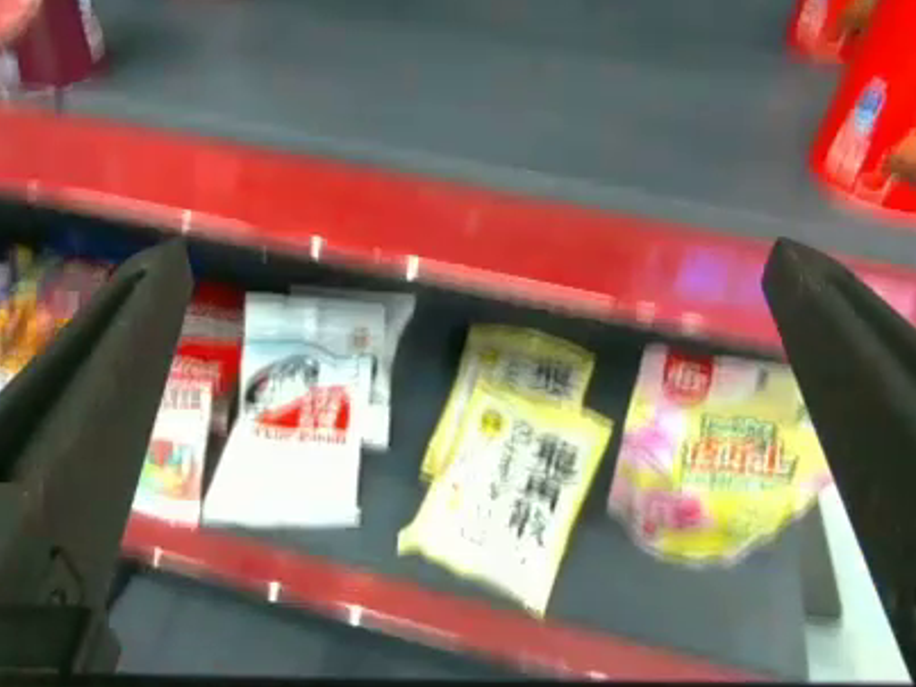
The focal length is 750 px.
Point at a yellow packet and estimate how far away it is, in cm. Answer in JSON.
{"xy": [501, 506], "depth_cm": 65.0}
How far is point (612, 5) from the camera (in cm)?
46.0
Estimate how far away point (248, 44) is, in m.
0.408
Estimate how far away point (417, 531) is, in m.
0.637
